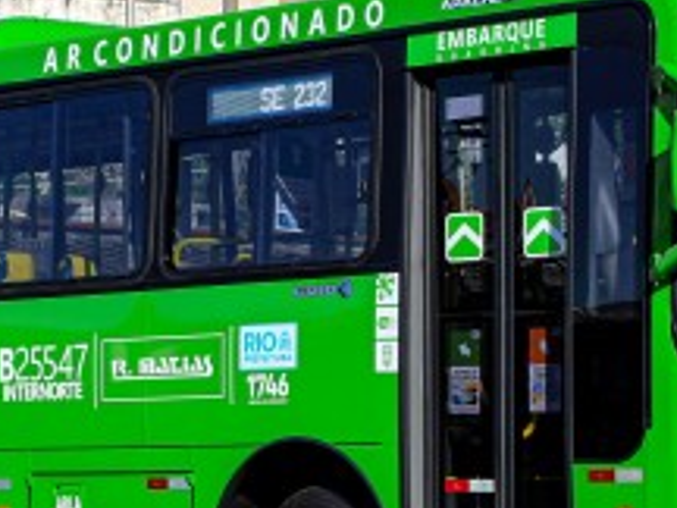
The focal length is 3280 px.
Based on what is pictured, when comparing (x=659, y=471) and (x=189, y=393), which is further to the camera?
(x=189, y=393)

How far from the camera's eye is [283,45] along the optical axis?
16288mm

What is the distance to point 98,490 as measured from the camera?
674 inches

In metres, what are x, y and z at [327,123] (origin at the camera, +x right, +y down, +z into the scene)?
(-0.05, -0.63, 15.93)

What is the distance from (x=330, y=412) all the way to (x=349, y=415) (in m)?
0.14

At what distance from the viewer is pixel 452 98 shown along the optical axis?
50.7 feet

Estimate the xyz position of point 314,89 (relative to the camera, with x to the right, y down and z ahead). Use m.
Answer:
(-0.12, -0.81, 16.05)

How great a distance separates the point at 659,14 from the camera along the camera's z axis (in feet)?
47.2

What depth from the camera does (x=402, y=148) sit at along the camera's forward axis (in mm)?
15516

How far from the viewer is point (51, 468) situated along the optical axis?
57.2ft

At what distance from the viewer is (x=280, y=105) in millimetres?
16225

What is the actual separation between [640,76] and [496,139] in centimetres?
94

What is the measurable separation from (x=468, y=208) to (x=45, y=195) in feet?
10.4

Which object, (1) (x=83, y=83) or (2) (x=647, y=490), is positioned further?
(1) (x=83, y=83)

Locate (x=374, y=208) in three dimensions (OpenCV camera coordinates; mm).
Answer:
(171, -216, 15580)

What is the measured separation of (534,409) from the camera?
14.8 m

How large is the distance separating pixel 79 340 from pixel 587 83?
3736 mm

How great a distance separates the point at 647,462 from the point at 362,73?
8.91 feet

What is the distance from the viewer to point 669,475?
46.1ft

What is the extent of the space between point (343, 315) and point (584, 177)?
65.1 inches

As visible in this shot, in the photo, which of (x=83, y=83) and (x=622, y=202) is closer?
(x=622, y=202)
